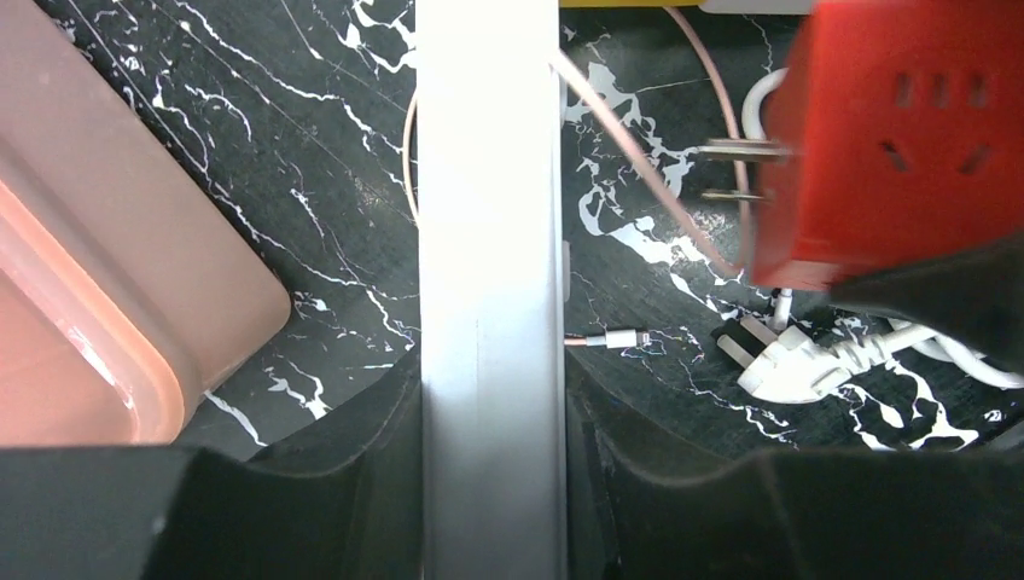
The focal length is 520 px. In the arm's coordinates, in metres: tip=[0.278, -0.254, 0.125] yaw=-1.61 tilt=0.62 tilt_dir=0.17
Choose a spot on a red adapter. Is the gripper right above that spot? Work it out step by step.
Red adapter: pixel (894, 133)
Spot straight below the gripper: (494, 356)
Gap right in the picture: about 0.087 m
Gap up in the picture: about 0.060 m
Picture right, in the arm's axes = (cos(yaw), sin(yaw)) = (cos(-1.61), sin(-1.61)) = (-0.039, -0.999)
Picture up, in the arm's axes = (-sin(yaw), cos(yaw)) = (0.999, -0.039)
Move = gap right * picture right + gap up * picture up = 0.087 * (-0.039, -0.999) + 0.060 * (0.999, -0.039) = (0.057, -0.089) m
Goal = tip + move = (0.278, -0.254) + (0.057, -0.089) = (0.335, -0.343) m
Length of the move = sqrt(0.057^2 + (-0.089)^2) = 0.106 m
Lined up (within 0.02 m)? 0.106 >= 0.02, so no
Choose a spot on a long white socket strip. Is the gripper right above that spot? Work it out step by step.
Long white socket strip: pixel (489, 218)
Spot straight below the gripper: (494, 356)
Gap right in the picture: about 0.004 m
Gap up in the picture: about 0.043 m
Picture right, in the arm's axes = (cos(yaw), sin(yaw)) = (cos(-1.61), sin(-1.61)) = (-0.039, -0.999)
Picture up, in the arm's axes = (-sin(yaw), cos(yaw)) = (0.999, -0.039)
Move = gap right * picture right + gap up * picture up = 0.004 * (-0.039, -0.999) + 0.043 * (0.999, -0.039) = (0.043, -0.006) m
Goal = tip + move = (0.278, -0.254) + (0.043, -0.006) = (0.321, -0.260) m
Length of the move = sqrt(0.043^2 + (-0.006)^2) = 0.043 m
Lined up (within 0.02 m)? 0.043 >= 0.02, so no
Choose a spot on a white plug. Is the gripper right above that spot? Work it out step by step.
White plug: pixel (797, 363)
Spot straight below the gripper: (494, 356)
Gap right in the picture: about 0.114 m
Gap up in the picture: about -0.027 m
Picture right, in the arm's axes = (cos(yaw), sin(yaw)) = (cos(-1.61), sin(-1.61)) = (-0.039, -0.999)
Picture up, in the arm's axes = (-sin(yaw), cos(yaw)) = (0.999, -0.039)
Move = gap right * picture right + gap up * picture up = 0.114 * (-0.039, -0.999) + (-0.027) * (0.999, -0.039) = (-0.031, -0.113) m
Goal = tip + move = (0.278, -0.254) + (-0.031, -0.113) = (0.247, -0.367) m
Length of the move = sqrt((-0.031)^2 + (-0.113)^2) = 0.117 m
Lined up (within 0.02 m)? 0.117 >= 0.02, so no
